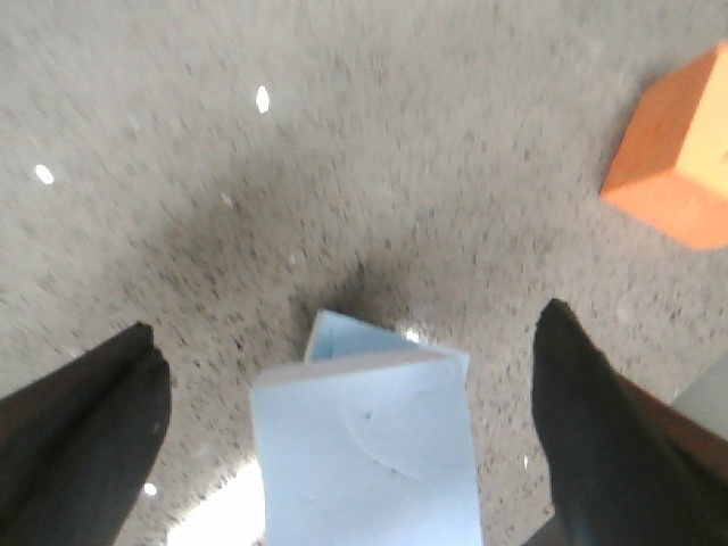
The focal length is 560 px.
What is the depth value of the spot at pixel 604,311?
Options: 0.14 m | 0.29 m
0.29 m
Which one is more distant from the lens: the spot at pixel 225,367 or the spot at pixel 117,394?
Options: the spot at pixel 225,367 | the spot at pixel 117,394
the spot at pixel 225,367
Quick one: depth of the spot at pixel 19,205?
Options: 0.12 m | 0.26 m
0.26 m
